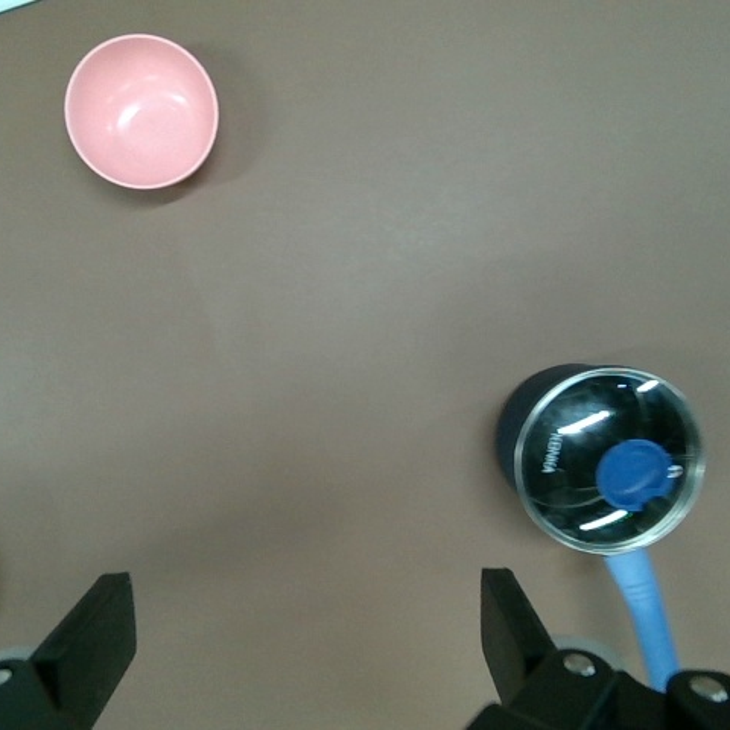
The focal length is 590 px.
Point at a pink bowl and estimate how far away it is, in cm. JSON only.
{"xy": [140, 111], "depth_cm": 56.4}
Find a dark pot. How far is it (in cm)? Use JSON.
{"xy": [607, 475], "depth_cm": 48.4}
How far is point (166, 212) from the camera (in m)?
0.58
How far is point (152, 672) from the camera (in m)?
0.62
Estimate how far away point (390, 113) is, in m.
0.58
